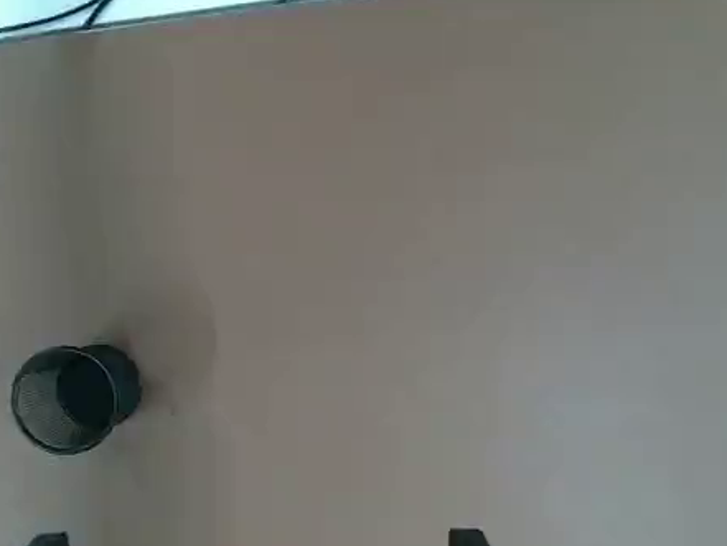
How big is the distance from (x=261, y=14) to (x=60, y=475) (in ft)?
1.61

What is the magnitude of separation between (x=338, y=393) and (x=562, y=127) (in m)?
0.34

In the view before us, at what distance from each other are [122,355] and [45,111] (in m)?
0.25

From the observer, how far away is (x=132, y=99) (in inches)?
24.11

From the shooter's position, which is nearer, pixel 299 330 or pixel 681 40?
pixel 299 330

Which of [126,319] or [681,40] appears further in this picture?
[681,40]

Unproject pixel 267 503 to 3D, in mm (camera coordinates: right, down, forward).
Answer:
(-93, 224, 600)

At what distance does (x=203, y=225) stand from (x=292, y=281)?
102mm

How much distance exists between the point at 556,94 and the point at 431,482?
394 millimetres

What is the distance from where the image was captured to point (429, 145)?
24.96 inches

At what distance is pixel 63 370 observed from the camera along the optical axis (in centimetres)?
57.1

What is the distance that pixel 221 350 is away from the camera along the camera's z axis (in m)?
0.61

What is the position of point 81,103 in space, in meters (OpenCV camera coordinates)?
(-0.276, -0.166, 0.608)

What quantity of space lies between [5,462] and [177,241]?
0.898ft

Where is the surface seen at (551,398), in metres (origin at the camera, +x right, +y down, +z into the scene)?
(0.180, 0.122, 0.631)

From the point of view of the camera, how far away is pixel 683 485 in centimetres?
63.7

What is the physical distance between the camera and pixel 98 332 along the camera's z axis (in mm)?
596

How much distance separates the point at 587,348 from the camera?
0.64 meters

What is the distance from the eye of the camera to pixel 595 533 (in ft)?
2.06

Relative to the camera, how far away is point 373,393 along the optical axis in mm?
616
